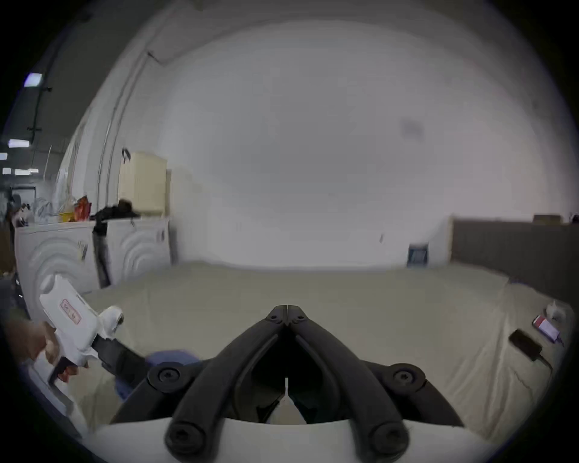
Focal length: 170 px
<question>What is the true 3D distance from the spot at pixel (163, 151) to the spot at pixel (218, 131)?</question>
<answer>About 64.9 centimetres.</answer>
<question>What is the true 3D distance from the spot at pixel (352, 153) to the spot at pixel (175, 159)?</question>
<answer>About 145.7 centimetres.</answer>
<question>What is the true 3D distance from the spot at pixel (306, 143) to the spot at pixel (148, 183)?</question>
<answer>About 120.7 centimetres.</answer>
<question>The spot at pixel (260, 218) — depth?</question>
<answer>About 113.4 centimetres.</answer>
